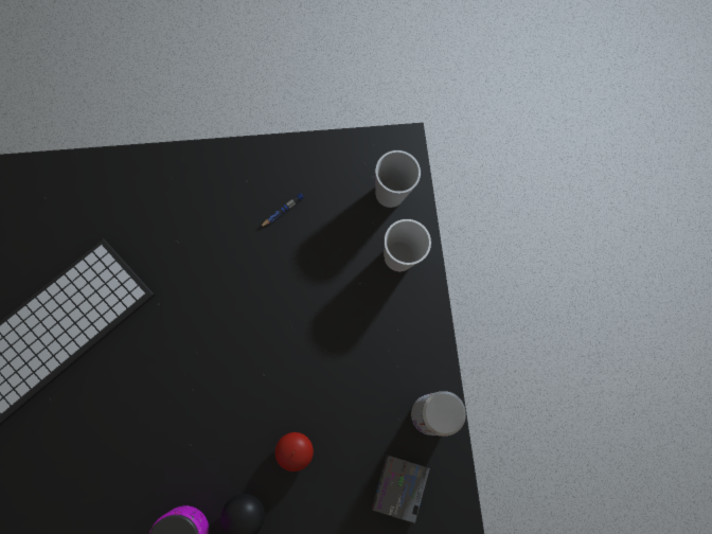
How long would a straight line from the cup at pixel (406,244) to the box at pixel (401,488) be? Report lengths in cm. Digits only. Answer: 40.8
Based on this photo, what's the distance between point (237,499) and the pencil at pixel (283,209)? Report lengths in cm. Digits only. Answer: 48.0
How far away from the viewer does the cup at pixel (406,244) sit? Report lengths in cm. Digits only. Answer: 120.7
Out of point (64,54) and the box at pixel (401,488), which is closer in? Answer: box at pixel (401,488)
